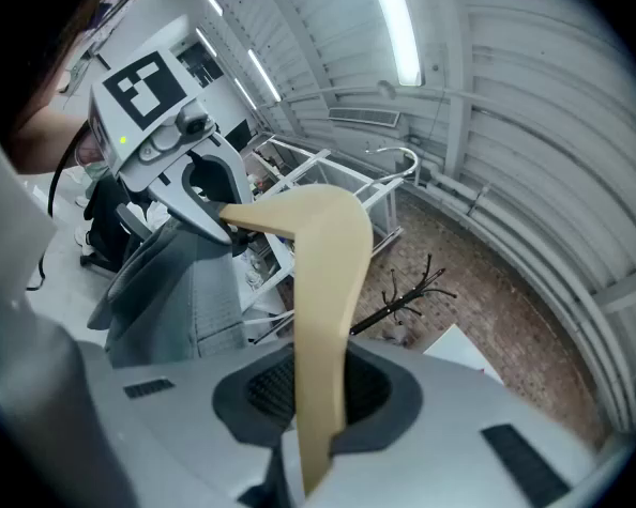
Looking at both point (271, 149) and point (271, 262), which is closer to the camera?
point (271, 262)

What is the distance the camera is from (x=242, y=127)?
2.366 metres

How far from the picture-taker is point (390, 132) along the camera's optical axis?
139.5 centimetres

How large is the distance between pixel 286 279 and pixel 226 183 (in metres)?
1.728

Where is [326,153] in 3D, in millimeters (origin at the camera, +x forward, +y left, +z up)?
(1562, -80, 1079)

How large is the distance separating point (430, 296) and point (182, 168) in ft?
5.174

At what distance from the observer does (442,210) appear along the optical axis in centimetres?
144.2

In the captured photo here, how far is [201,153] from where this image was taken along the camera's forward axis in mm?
125

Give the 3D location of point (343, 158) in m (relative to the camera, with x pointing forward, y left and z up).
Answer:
(2.446, -0.413, 1.595)

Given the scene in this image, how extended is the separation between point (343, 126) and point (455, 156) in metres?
1.594

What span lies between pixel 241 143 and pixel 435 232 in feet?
12.089

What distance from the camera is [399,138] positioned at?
1372 millimetres

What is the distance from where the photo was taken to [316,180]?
1.863 metres

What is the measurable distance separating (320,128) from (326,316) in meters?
3.867

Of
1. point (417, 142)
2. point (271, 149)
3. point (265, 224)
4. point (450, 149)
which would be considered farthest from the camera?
point (271, 149)

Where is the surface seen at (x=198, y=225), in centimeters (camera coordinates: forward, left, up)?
(12.6, 10.8, 2.6)

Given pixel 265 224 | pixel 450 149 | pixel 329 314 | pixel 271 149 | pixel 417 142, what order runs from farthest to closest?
1. pixel 271 149
2. pixel 417 142
3. pixel 450 149
4. pixel 265 224
5. pixel 329 314

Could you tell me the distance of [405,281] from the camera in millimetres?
1322

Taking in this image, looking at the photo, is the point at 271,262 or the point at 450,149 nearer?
the point at 450,149

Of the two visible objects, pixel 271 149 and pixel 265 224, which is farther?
pixel 271 149

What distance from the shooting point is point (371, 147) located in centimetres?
174.8

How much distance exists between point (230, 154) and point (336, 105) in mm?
2919

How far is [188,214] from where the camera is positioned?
0.119m
